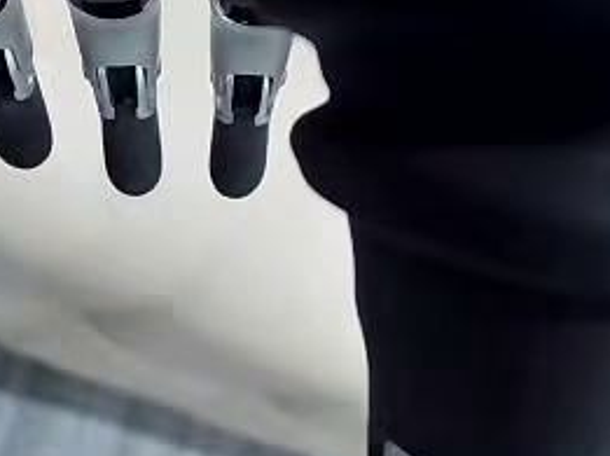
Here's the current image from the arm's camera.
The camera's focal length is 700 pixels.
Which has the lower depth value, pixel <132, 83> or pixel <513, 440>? I'd say pixel <513, 440>.
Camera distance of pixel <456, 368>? It's 6.5 cm away.
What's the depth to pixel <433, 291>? Somewhere near 6.5 cm.
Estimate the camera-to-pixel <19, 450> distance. 63.5 cm or so.
